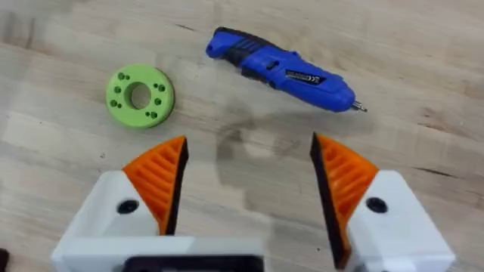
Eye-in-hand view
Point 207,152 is 0 mm above the work surface.
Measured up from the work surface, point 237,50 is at 35 mm.
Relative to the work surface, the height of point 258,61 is 37 mm.
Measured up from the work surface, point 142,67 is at 18 mm.
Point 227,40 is 35 mm above the work surface.
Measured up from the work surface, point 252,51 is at 36 mm.
